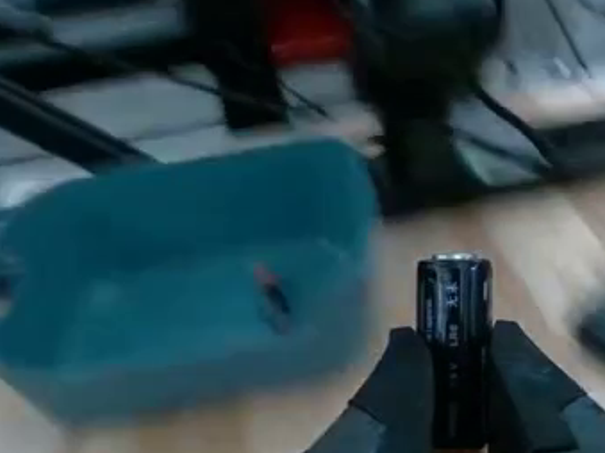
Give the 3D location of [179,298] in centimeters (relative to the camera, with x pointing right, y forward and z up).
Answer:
(-7.6, 37.5, -4.6)

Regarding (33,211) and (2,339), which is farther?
(33,211)

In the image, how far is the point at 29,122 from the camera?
352 millimetres

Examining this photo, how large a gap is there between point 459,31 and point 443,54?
16 mm

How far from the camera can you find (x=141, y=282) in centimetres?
39.3

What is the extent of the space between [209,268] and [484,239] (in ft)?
0.60

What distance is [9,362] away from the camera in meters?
0.30

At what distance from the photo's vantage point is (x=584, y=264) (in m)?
0.33

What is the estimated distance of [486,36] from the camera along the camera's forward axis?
33.6cm

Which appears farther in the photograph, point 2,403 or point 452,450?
point 2,403

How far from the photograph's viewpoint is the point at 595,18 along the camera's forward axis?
308.3cm

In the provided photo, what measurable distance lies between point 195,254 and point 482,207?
0.660 ft

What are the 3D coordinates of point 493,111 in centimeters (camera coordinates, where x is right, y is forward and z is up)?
(14.3, 42.0, 8.6)

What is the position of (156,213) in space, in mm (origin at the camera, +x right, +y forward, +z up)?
(-90, 377, 8)

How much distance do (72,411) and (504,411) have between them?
0.27 meters

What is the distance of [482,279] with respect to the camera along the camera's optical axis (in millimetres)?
95

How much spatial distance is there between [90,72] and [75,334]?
0.45 meters

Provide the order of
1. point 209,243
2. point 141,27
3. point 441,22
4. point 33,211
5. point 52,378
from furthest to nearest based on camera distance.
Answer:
point 141,27 → point 209,243 → point 33,211 → point 441,22 → point 52,378

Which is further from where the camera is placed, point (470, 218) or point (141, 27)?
point (141, 27)

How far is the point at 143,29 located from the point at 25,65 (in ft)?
0.46

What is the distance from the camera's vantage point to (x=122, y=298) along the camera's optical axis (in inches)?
15.13

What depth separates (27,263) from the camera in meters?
0.34

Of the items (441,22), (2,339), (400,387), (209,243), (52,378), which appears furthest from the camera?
(209,243)
